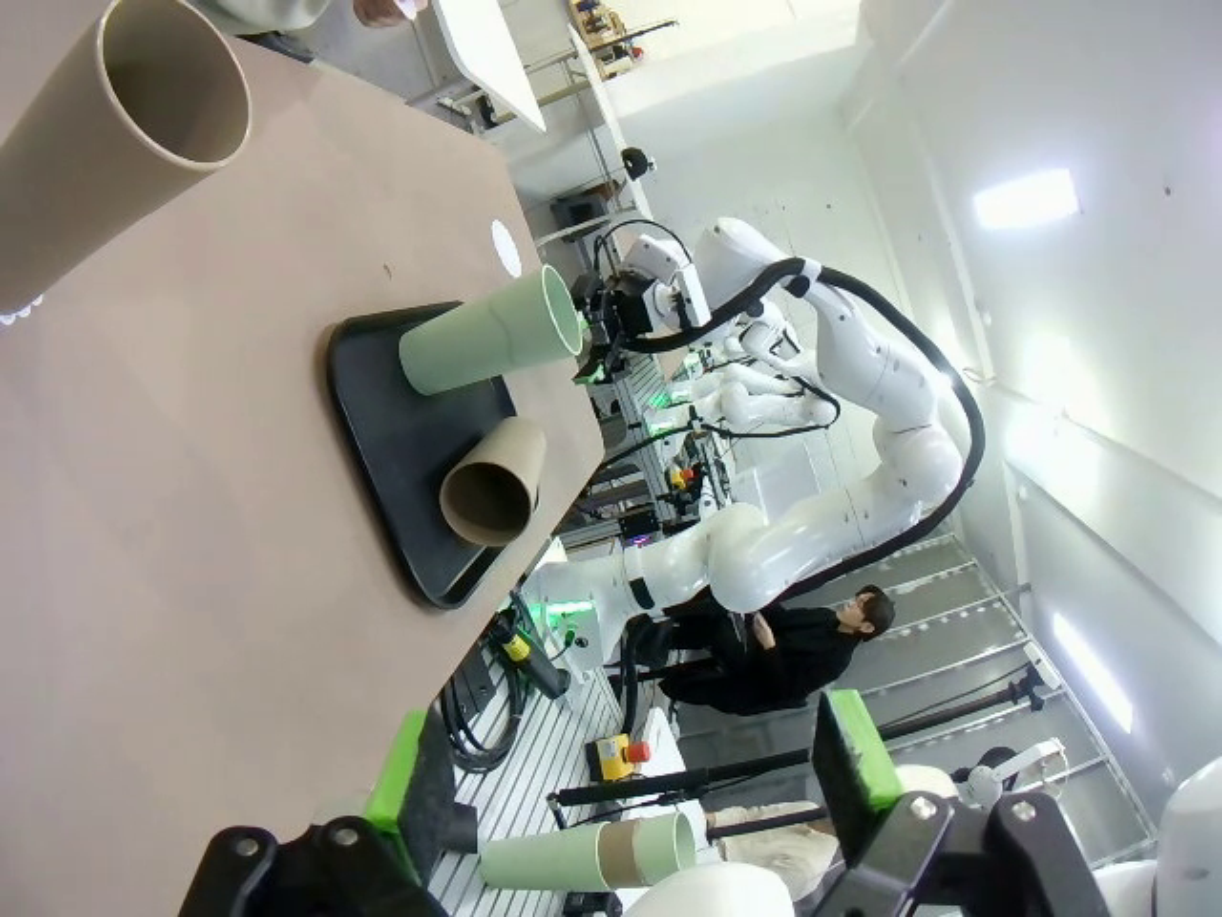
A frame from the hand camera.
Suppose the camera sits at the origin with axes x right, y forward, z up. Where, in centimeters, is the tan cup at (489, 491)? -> [-11.8, 69.4, -2.8]
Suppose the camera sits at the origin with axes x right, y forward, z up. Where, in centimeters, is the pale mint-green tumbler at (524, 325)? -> [-7.0, 58.3, 11.9]
